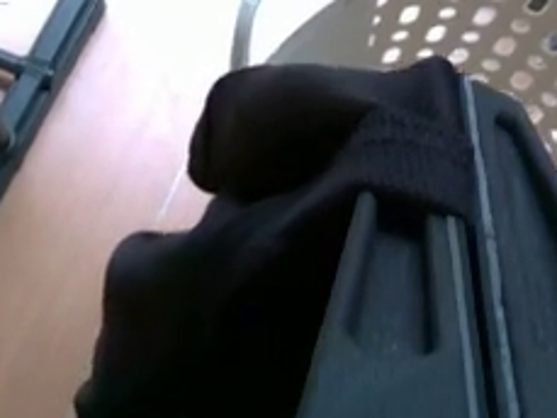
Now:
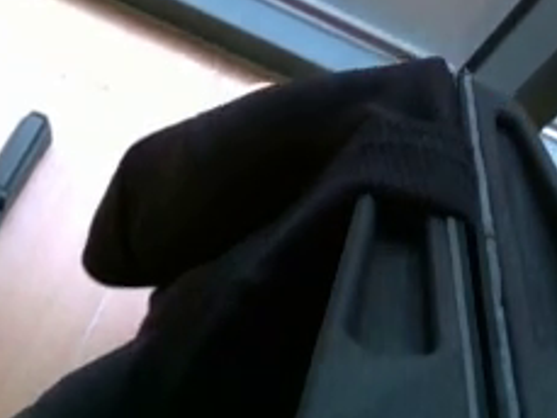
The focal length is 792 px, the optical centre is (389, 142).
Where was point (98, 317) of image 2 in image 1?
[166, 208]
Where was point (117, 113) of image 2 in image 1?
out of view
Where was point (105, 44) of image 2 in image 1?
out of view
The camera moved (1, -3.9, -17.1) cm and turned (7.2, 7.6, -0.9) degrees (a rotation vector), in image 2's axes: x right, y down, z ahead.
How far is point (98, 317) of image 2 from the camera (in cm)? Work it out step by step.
In image 1: (166, 208)
Lens distortion: small
Corrected for the turn = (166, 208) rotated by (-7.2, -7.6, 0.9) degrees = (40, 311)
Disparity in x = 40 - 98 = -58 px
Pixels from centre = 40 - 389 = -349 px
Depth = (focal length * move right - pixels from centre * move ahead) / disparity = (792 * 1 - (-349) * (-17.1)) / (-58) = (792 - 5967.9) / (-58) = -5175.9 / (-58) = 89.2 cm
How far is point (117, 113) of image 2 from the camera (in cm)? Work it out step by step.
In image 1: out of view, so can't triangulate
Estimated depth: about 99.9 cm
